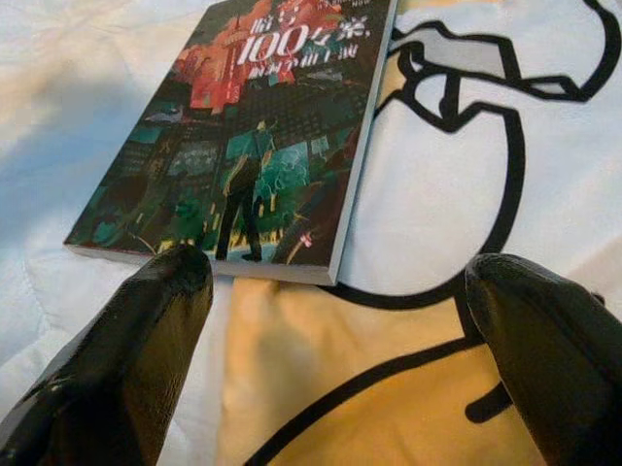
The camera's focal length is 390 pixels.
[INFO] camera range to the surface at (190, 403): 6.3 inches.
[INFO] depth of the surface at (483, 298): 3.6 inches.
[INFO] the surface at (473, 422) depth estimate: 4.4 inches.
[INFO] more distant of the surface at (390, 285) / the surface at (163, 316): The surface at (390, 285).
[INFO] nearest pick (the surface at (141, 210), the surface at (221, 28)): The surface at (141, 210).
